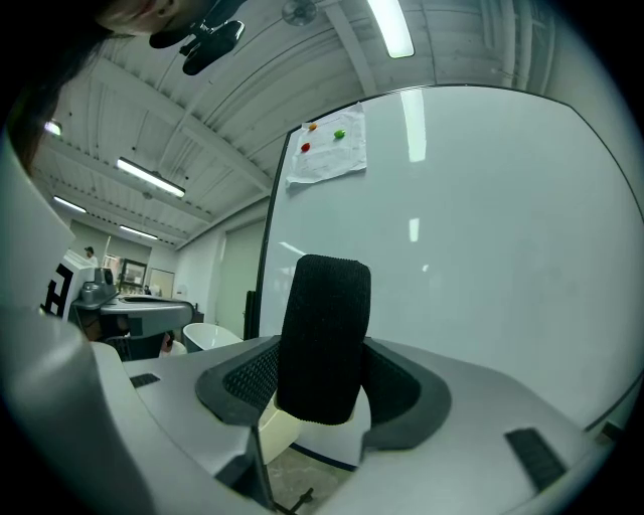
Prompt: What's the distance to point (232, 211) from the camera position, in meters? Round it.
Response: 2.6 metres

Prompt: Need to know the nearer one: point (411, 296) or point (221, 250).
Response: point (411, 296)

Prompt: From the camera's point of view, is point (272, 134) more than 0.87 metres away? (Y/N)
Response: Y

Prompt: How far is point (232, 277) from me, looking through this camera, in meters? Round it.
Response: 2.7 metres

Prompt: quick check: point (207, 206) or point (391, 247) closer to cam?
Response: point (391, 247)

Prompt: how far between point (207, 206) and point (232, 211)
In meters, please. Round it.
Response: 0.7 metres

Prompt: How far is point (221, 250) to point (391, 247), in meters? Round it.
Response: 3.7 metres

